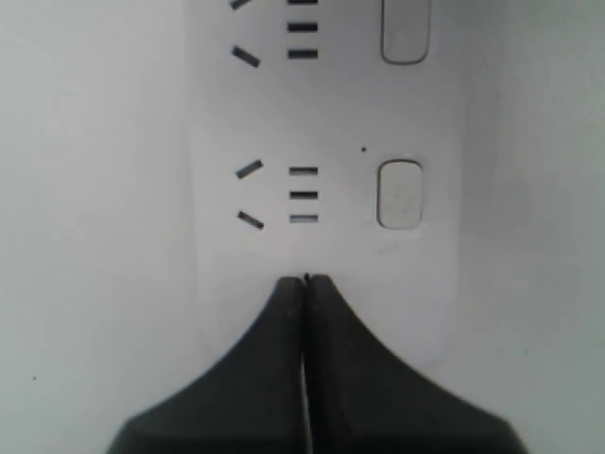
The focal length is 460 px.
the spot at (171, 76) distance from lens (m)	0.14
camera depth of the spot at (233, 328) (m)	0.14
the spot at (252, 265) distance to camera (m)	0.13
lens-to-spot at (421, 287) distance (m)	0.13
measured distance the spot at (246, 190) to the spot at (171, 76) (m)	0.05
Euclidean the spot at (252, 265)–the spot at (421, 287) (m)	0.05
